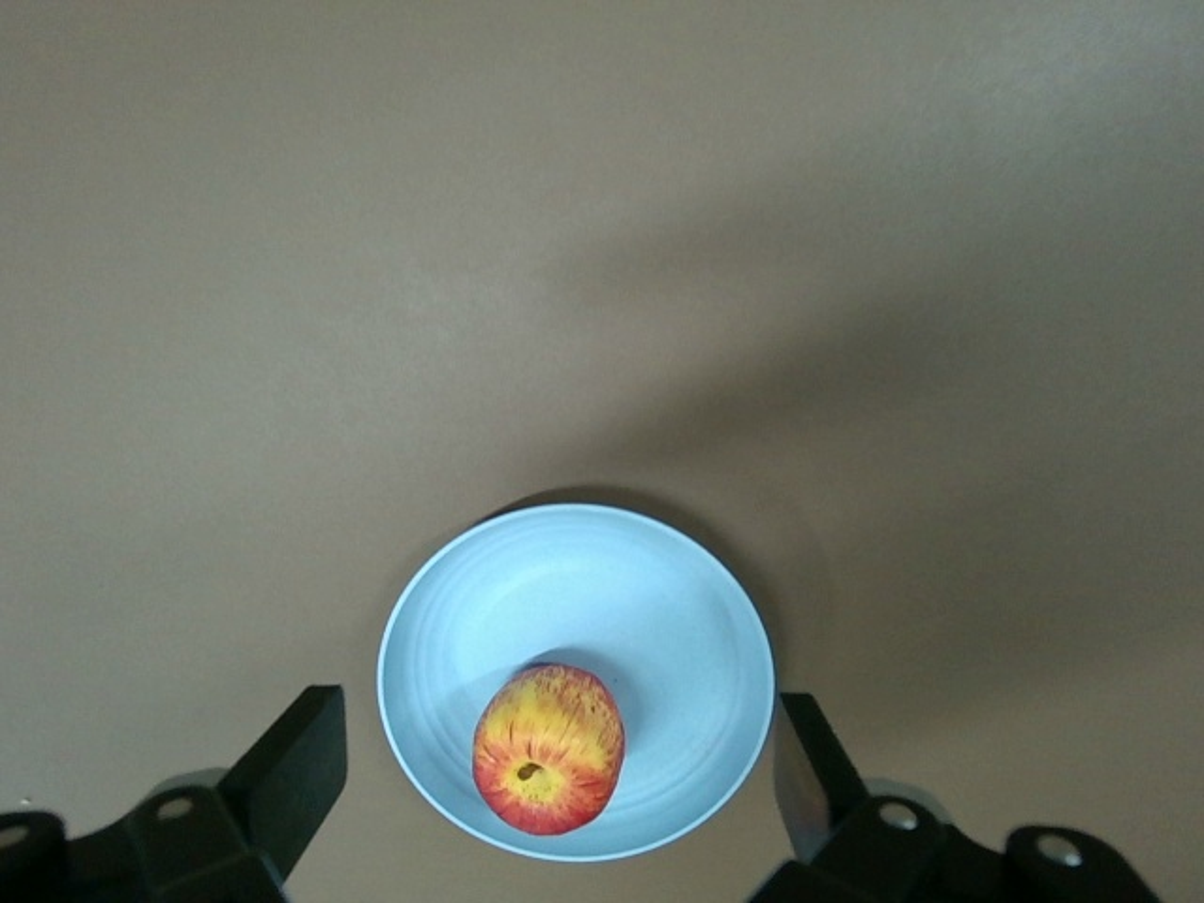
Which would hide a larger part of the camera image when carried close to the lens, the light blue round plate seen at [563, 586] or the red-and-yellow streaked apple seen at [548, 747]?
the light blue round plate
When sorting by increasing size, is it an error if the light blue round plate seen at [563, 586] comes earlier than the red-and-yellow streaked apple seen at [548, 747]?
yes
